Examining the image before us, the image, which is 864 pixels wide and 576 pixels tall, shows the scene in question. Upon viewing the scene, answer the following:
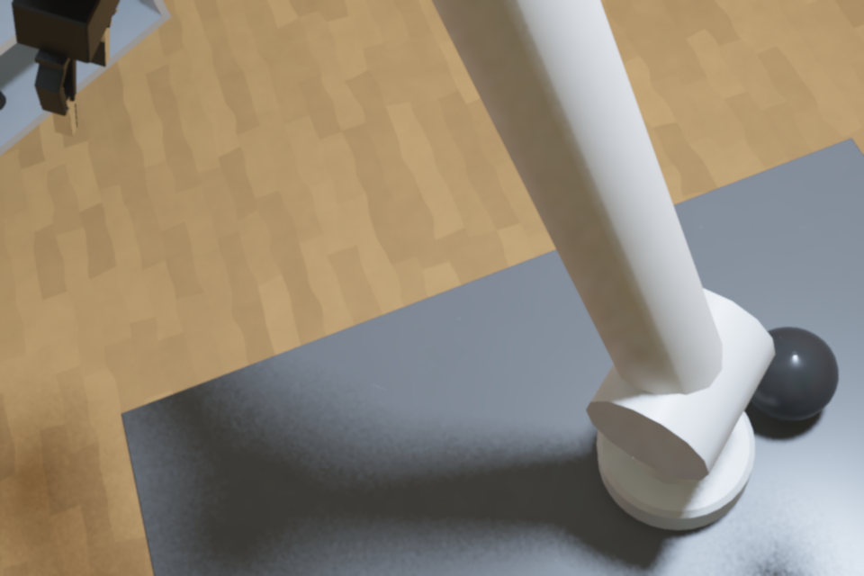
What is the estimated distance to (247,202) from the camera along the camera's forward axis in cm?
208.3

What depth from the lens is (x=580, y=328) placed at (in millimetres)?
863

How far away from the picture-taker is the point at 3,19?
6.962ft

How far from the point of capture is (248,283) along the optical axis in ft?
6.551

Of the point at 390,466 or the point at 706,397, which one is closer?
the point at 706,397

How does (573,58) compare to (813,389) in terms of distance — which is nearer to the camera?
(573,58)

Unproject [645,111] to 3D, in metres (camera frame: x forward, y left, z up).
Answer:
(2.039, -0.394, 0.326)

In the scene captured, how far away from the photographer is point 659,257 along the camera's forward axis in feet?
1.806

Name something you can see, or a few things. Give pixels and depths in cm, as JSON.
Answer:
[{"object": "ball", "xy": [796, 376], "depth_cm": 75.0}]

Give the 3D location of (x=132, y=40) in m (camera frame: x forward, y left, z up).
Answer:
(2.312, 0.626, 0.518)

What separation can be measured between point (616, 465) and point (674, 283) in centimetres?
23.5

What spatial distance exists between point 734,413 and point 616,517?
0.166 meters

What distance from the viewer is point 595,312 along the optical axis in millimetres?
593

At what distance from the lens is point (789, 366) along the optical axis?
752 millimetres

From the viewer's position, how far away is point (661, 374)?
2.038 ft

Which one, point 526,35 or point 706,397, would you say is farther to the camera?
point 706,397

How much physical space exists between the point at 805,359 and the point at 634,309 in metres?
0.236

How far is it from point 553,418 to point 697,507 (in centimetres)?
13.2
